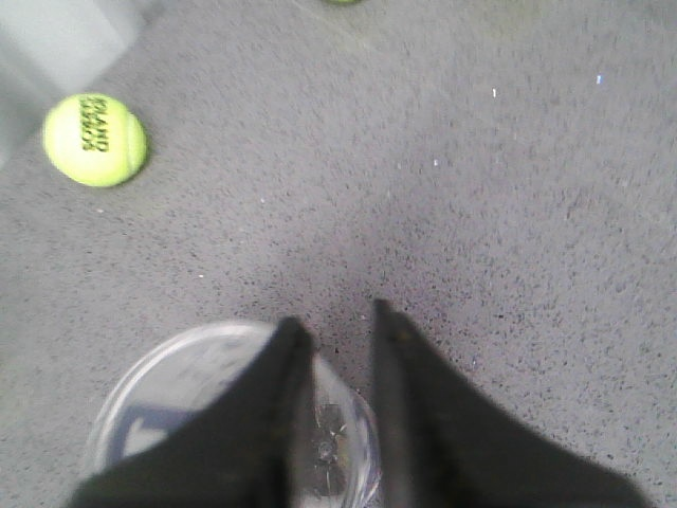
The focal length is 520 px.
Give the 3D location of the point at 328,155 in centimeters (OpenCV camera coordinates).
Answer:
(-0.9, -5.9, 40.7)

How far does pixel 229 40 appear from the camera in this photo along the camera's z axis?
0.464 metres

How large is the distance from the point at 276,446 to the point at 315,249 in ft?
1.012

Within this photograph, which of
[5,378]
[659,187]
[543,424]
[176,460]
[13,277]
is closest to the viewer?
[176,460]

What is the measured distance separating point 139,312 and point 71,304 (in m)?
0.056

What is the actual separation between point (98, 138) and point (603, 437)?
0.384 meters

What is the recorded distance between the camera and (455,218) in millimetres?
373

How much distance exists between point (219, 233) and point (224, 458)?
343mm

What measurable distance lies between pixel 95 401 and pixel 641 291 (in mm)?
374

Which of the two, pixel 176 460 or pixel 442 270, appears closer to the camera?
pixel 176 460

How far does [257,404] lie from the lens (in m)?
0.081

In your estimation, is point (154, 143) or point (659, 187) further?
point (154, 143)

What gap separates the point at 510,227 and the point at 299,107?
192 millimetres

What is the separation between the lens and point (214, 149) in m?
0.426

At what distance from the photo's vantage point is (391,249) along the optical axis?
37.2cm

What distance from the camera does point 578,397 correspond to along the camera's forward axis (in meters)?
0.320

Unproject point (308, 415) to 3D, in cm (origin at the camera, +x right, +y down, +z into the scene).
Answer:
(-0.6, 3.8, 10.6)

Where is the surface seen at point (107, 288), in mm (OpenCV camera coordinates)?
(-176, 44, 396)

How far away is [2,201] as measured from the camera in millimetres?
437

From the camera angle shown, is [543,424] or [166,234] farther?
[166,234]

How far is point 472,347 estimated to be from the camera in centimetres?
33.9

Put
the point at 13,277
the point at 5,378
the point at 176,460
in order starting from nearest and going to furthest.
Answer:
the point at 176,460 → the point at 5,378 → the point at 13,277

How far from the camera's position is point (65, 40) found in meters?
0.435
